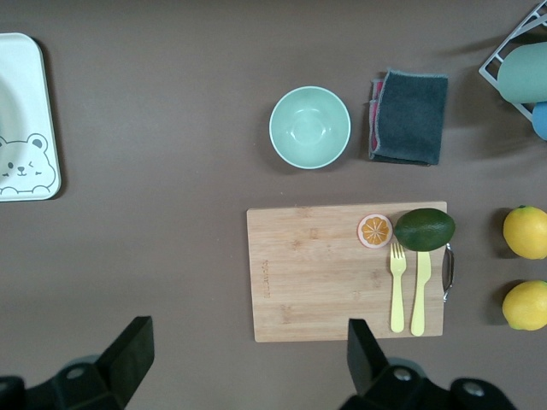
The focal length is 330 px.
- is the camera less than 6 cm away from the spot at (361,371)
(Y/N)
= N
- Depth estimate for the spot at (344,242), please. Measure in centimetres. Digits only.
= 55.7
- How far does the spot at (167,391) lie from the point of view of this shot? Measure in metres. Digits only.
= 0.620
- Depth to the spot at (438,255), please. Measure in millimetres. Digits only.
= 555
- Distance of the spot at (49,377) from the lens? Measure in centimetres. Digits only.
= 62.0
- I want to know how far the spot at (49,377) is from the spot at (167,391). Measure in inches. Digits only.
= 8.8
